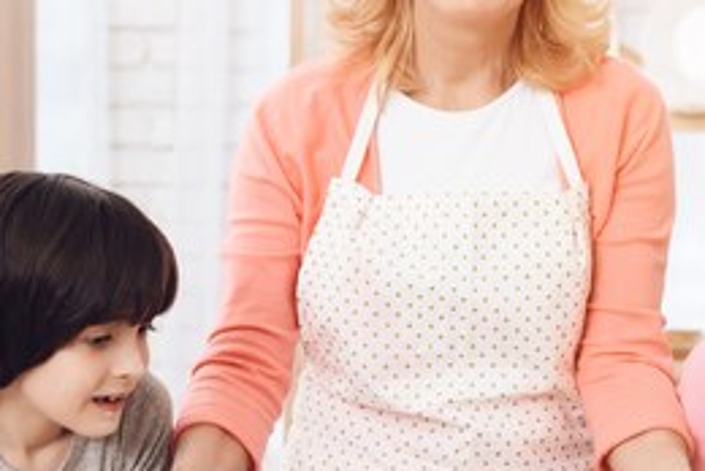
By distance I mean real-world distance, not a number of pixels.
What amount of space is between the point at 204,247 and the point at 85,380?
96.2 inches

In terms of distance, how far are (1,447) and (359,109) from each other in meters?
0.67

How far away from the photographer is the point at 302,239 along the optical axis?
2.56 meters

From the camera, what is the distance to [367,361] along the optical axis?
2536 millimetres

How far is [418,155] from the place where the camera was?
2.55 metres

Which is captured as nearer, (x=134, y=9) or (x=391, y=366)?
(x=391, y=366)

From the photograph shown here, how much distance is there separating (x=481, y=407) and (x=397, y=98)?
16.1 inches

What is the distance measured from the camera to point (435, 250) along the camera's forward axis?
8.19 feet

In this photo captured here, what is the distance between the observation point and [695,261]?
4600 millimetres

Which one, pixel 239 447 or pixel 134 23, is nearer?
pixel 239 447

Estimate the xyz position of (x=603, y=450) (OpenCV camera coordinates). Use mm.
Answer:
(298, 256, 2370)

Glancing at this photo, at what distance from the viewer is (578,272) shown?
248 centimetres

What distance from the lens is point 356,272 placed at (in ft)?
8.17

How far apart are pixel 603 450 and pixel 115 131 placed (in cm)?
245

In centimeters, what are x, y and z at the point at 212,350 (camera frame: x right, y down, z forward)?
(-17, 14, 248)

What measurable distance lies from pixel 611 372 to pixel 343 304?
346 mm

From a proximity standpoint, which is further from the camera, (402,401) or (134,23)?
(134,23)

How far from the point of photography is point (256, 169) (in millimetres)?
2554

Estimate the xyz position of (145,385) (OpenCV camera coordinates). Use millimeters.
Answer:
(-237, 172, 2306)

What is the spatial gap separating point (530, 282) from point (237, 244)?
375 millimetres

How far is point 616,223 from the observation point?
2.49 m
